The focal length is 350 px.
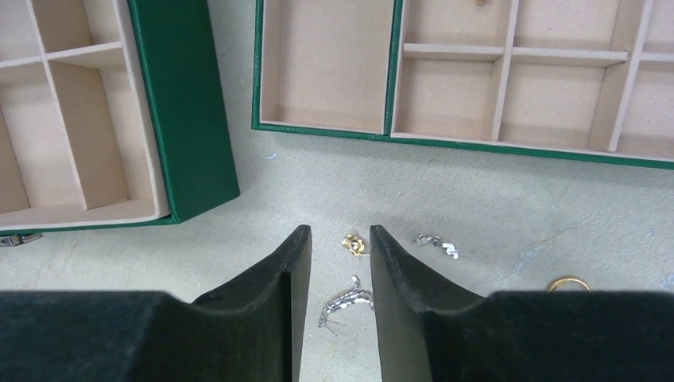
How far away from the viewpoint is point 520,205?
0.588ft

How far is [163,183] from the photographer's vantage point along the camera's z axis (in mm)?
148

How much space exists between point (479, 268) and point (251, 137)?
148 mm

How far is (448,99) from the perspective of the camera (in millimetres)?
171

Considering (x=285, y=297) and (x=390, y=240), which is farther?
(x=390, y=240)

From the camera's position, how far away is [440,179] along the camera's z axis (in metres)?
0.184

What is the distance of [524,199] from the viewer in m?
0.178

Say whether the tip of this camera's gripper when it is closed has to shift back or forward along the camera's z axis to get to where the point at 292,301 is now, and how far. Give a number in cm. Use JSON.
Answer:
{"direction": "back", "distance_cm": 5.6}

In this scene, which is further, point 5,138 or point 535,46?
point 5,138

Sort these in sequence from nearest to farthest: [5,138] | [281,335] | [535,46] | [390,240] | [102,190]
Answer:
[281,335] < [390,240] < [535,46] < [102,190] < [5,138]

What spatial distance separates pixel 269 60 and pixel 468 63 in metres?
0.098

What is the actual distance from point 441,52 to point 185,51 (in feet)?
0.395

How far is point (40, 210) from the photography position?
0.210 m

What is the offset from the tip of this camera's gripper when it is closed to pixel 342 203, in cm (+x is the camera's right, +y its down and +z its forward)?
(0.1, -1.2, 4.7)

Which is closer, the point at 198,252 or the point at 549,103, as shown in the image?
the point at 549,103

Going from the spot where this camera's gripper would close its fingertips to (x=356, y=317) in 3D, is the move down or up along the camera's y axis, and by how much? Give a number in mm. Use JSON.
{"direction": "down", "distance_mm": 58}

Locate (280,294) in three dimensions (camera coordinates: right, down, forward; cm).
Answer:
(-1.4, 2.2, 7.9)

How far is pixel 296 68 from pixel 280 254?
0.113 meters

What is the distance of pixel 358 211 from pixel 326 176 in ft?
0.087

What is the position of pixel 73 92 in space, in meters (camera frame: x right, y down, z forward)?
(-0.145, -0.056, 0.183)

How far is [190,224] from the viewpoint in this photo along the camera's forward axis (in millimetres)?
218

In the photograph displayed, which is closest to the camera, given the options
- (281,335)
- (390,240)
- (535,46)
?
(281,335)

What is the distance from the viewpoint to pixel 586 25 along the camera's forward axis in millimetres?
153

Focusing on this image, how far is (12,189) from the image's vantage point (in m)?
0.221

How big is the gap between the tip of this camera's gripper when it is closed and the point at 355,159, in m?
0.055

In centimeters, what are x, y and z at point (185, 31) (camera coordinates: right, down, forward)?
(-7.6, -8.0, 16.5)

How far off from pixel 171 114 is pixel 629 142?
0.209 meters
